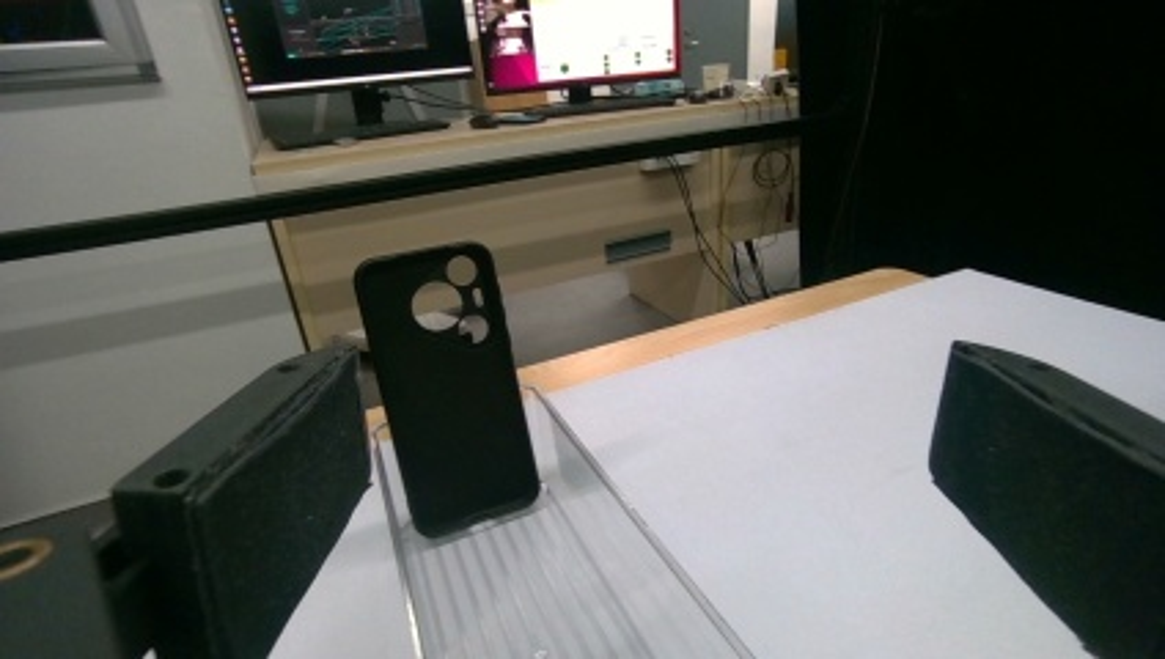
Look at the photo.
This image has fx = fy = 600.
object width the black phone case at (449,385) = 2.9 inches
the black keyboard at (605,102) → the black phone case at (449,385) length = 61.9 inches
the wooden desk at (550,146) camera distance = 57.2 inches
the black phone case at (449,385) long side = 6.5 inches
